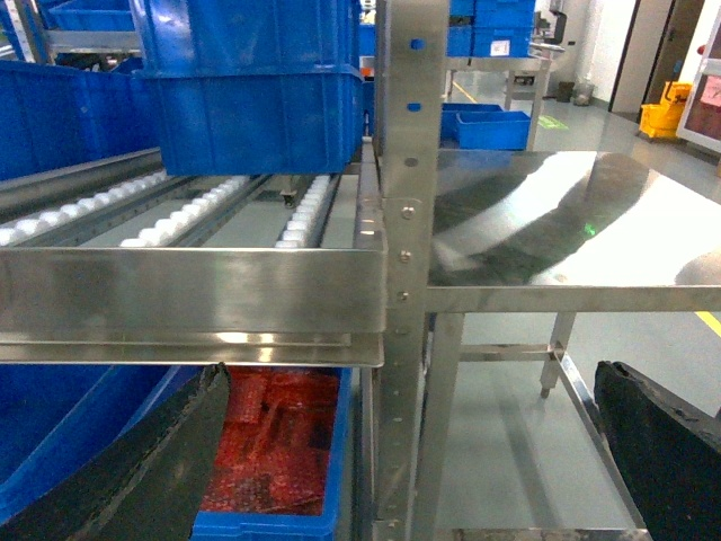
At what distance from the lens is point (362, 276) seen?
0.325 metres

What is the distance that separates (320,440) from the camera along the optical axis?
0.842 metres

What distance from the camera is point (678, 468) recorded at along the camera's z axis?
75mm

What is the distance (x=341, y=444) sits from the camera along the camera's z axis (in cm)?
68.3

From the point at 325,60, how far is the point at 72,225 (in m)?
0.425

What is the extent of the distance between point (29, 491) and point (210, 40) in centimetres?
71.7

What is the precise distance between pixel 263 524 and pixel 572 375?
3.256 feet

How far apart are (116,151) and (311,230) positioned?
0.601 meters

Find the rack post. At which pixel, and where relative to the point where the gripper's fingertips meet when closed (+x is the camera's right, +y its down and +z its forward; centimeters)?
[404, 282], offset (2.9, -2.1, 37.4)

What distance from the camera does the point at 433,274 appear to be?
55.5 cm

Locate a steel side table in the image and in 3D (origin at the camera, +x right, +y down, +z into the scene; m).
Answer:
(563, 227), at (0.301, -0.083, 0.698)

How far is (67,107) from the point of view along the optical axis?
0.740 metres

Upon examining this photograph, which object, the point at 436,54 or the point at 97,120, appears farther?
the point at 97,120

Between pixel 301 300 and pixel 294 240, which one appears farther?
pixel 294 240

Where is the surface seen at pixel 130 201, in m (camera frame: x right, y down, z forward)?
(-0.348, -0.117, 0.659)

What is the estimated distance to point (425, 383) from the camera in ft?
2.101

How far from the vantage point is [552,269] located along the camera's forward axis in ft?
1.895

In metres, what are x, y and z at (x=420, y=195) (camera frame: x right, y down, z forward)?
(0.049, -0.080, 0.425)

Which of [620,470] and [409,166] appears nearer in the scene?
[620,470]
